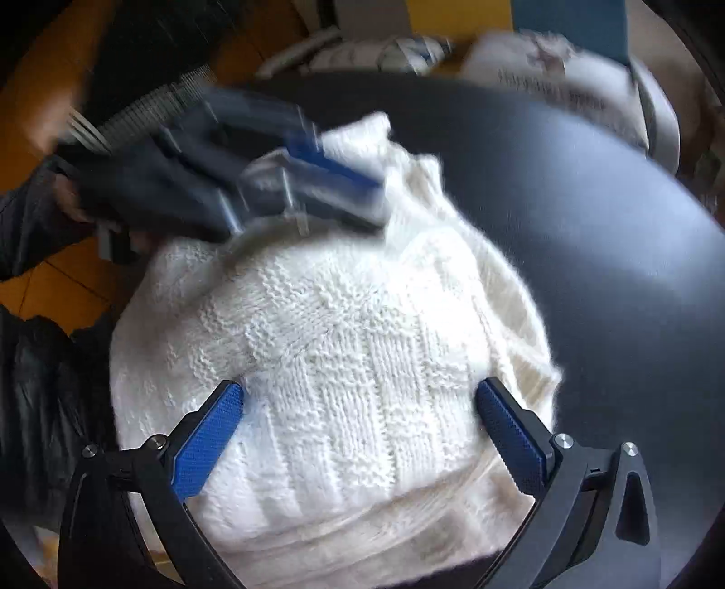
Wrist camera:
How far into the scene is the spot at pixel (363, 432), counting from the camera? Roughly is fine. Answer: 12 cm.
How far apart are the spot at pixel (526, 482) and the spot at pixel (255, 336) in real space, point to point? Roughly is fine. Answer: 13 cm.
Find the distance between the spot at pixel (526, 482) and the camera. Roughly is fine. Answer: 6 cm.
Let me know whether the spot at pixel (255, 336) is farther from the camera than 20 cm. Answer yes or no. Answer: No.
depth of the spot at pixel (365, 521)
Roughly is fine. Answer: 11 cm.
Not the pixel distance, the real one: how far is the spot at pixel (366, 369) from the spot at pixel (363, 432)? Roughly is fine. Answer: 3 cm.
